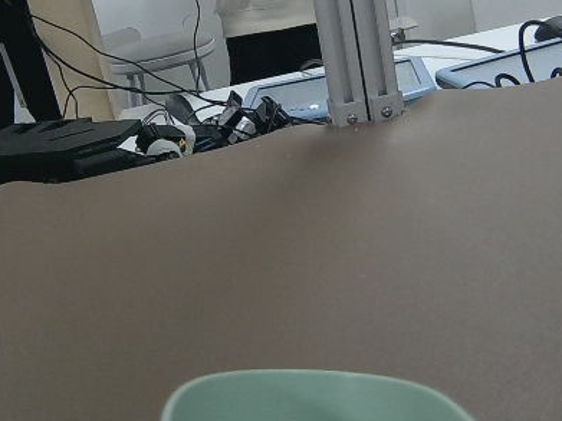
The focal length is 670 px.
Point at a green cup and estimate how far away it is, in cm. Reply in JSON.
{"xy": [247, 414], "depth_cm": 20.5}
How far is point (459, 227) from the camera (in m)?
0.41
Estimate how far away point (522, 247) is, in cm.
37.7
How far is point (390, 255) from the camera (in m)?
0.40
